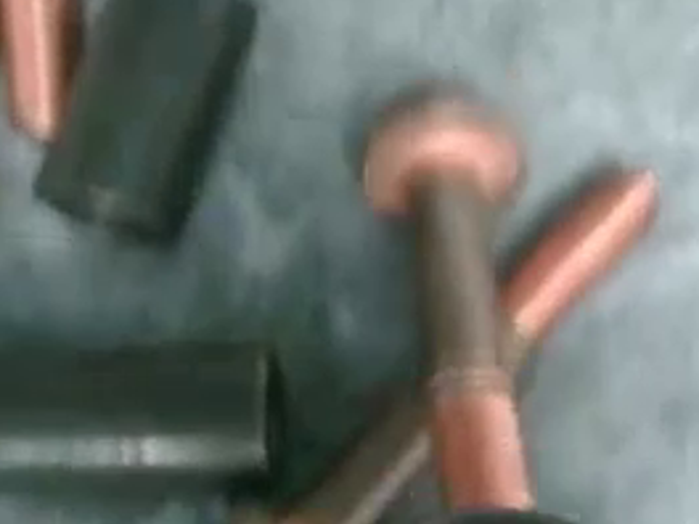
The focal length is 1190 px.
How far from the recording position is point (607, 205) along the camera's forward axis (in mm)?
150

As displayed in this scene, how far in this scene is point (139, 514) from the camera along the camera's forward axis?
149 mm

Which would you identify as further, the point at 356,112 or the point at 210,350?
the point at 356,112

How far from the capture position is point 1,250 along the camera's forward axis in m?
0.160

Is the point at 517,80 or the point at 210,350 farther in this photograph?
the point at 517,80

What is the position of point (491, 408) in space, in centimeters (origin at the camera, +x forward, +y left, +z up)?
(13.8, -1.6, -1.7)

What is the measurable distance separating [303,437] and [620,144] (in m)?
0.057

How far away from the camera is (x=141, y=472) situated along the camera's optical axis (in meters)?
0.139

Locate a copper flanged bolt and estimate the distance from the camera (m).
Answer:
[462,316], 0.144 m

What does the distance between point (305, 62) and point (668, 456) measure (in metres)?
0.071

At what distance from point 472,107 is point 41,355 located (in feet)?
0.199

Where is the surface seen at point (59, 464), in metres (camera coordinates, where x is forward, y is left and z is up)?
(0.139, 0.032, -0.023)

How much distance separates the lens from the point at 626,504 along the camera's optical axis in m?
0.145

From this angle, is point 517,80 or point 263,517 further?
point 517,80

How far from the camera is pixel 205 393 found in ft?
0.459

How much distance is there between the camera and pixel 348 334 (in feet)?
0.506

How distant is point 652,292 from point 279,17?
0.202ft

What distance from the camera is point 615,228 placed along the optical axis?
0.149m
